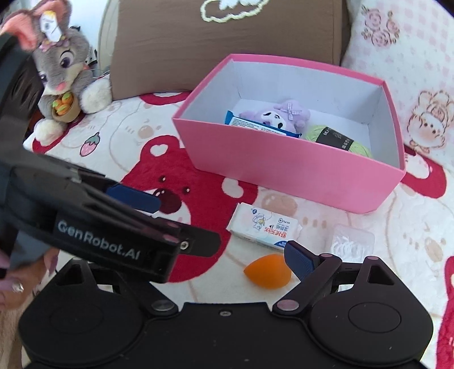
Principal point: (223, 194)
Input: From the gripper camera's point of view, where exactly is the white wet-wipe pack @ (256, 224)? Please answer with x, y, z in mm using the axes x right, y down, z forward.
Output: 37, 34, 249
